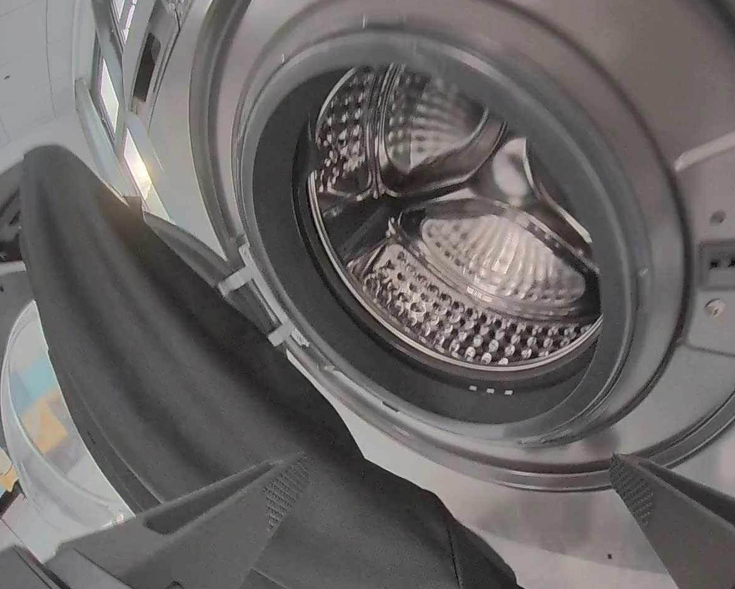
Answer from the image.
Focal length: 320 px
Input: I need the actual distance from the point at x=598, y=141 to the drum at x=461, y=242, not the on-screen one. Answer in inches. A rough figure will do. Digits only.
Output: 17
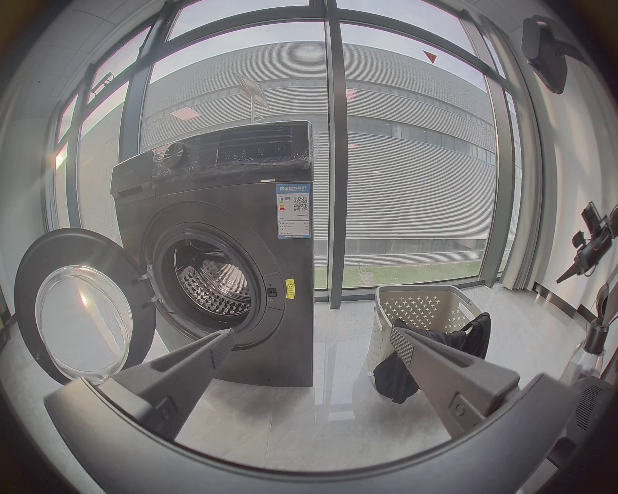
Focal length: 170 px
Input: I need the actual distance from the point at x=241, y=238 to the point at x=222, y=197, not the on-screen one. Answer in inches. A rough figure will do. Digits only.
Output: 4
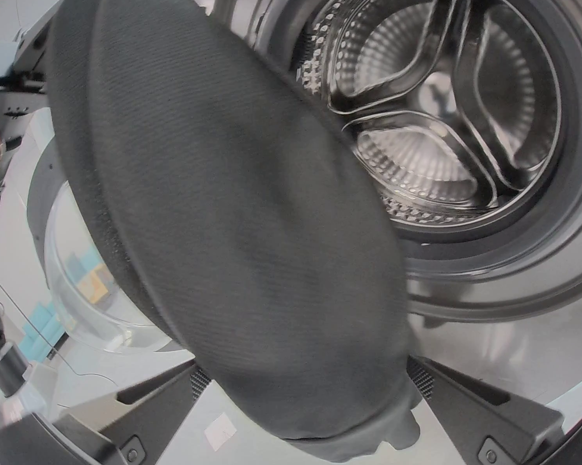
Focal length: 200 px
Input: I need the actual distance from the steel drum at x=438, y=96 to the point at x=419, y=161, not the on-screen one. Answer in inches. A rough figure will do. Digits only.
Output: 6
